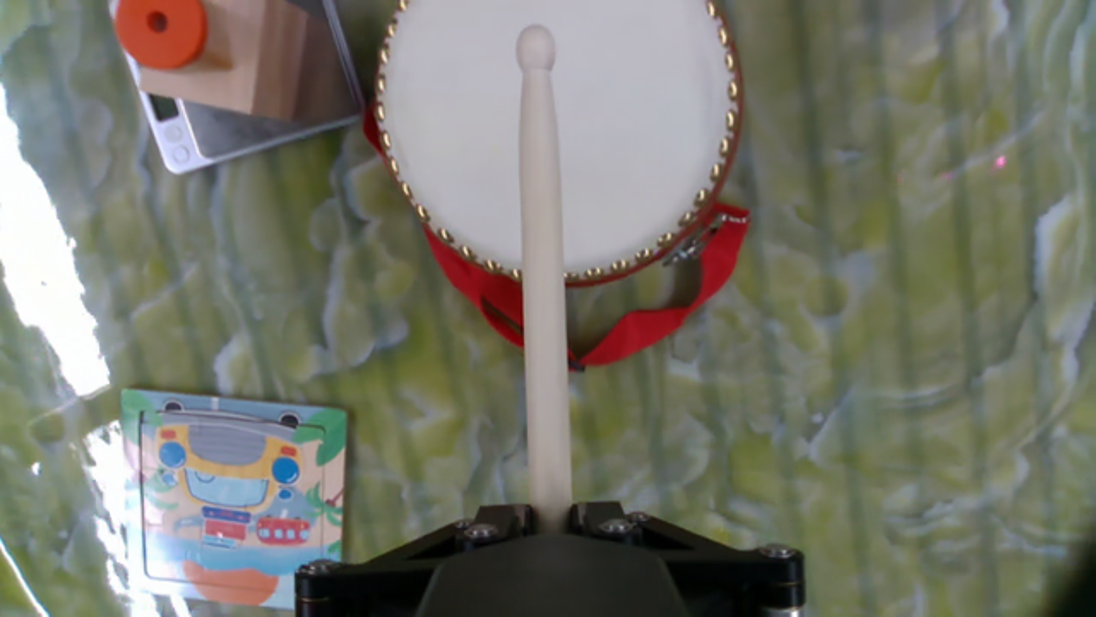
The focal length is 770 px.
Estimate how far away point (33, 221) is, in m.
0.491
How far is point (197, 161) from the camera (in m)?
0.466
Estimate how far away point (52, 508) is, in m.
0.533
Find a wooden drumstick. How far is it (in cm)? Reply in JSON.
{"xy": [545, 391], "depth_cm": 17.3}
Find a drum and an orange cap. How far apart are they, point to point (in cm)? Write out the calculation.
Drum: at (644, 74), depth ≈ 34.5 cm
Orange cap: at (177, 35), depth ≈ 35.0 cm
Difference in the image plane ≈ 21.1 cm
Depth difference = 35.0 - 34.5 = 0.5 cm
Straight-line distance = √(difference in the image plane² + depth difference²) = √(21.1² + 0.5²) = 21.1 cm
